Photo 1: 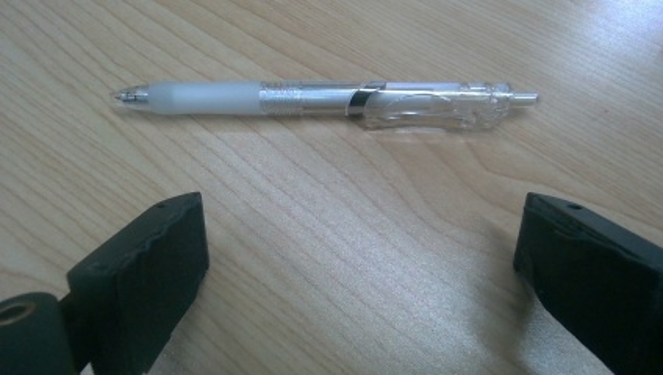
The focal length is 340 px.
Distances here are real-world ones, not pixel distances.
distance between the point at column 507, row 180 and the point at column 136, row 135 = 128 millimetres
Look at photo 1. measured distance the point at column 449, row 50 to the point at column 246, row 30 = 86 millimetres
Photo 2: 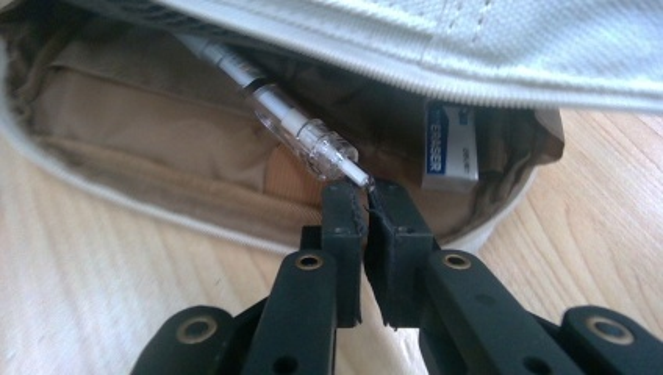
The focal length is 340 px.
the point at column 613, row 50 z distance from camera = 67 millimetres
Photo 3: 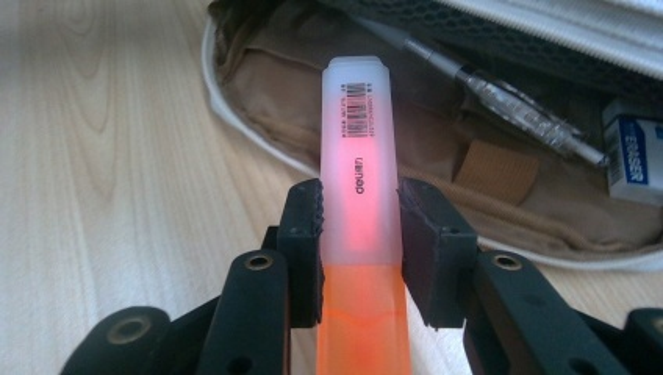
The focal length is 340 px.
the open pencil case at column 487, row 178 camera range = 135 millimetres
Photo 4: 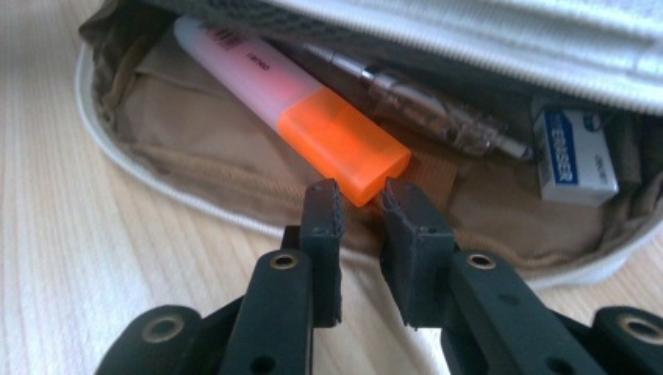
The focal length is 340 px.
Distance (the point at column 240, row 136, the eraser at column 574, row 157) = 121 millimetres
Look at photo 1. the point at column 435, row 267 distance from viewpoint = 98 millimetres
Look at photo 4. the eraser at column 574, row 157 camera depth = 113 millimetres
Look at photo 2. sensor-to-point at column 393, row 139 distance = 140 millimetres
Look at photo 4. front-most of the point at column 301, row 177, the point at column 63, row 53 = The point at column 301, row 177
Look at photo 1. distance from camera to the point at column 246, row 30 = 144 millimetres
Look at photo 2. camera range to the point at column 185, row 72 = 155 millimetres
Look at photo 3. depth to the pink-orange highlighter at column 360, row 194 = 88 millimetres
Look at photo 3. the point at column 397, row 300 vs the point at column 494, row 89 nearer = The point at column 397, row 300
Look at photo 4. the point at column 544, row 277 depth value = 107 millimetres
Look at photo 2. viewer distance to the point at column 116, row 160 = 138 millimetres
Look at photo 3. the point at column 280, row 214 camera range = 144 millimetres
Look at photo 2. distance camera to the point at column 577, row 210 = 133 millimetres
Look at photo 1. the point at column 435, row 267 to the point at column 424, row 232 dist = 11 millimetres
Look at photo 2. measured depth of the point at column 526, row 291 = 121 millimetres
